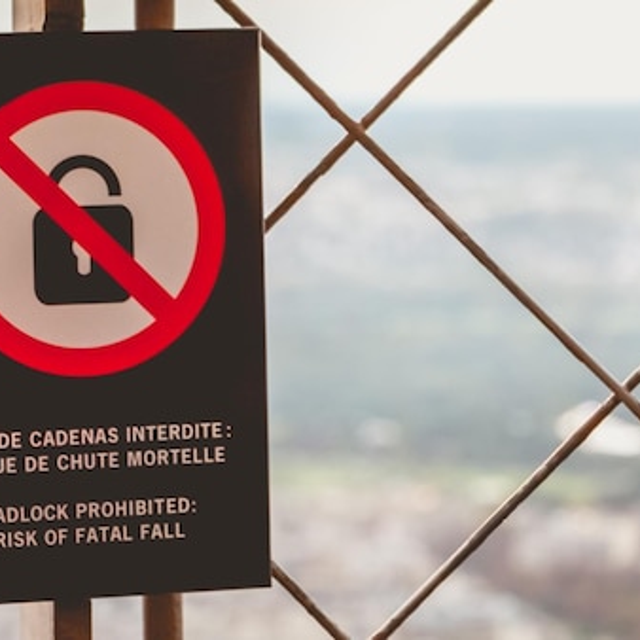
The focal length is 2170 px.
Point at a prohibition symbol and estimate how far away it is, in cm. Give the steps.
Location: (44, 199)
Endpoints: (67, 373), (97, 82)
Size in the image = sqrt((97 - 67)^2 + (373 - 82)^2) = 293 px
Real size: about 15.5 cm
Distance = focal length * real size / size in the image = 2170 * 15.5 / 293 = 114.8 cm
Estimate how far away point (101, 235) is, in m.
1.145
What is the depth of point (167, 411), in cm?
117.0
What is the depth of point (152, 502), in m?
1.171
